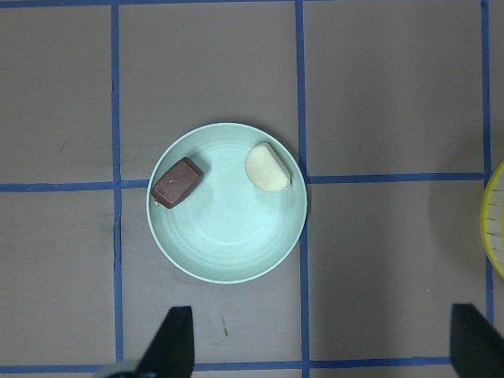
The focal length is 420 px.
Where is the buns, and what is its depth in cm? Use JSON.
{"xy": [267, 169], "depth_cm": 51.0}
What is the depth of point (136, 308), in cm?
54.9
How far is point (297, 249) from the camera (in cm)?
55.0
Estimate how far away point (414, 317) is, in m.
0.548
